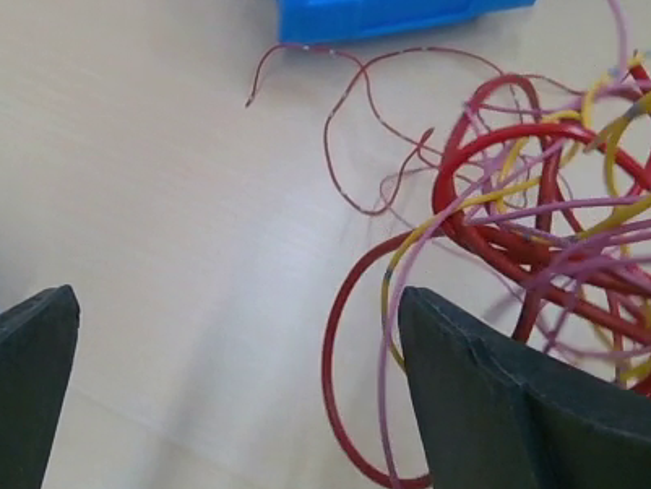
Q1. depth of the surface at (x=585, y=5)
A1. 414 mm

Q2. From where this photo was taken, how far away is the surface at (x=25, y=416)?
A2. 115 mm

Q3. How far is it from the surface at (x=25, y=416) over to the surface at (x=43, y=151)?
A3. 250 mm

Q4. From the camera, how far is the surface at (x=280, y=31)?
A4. 338 mm

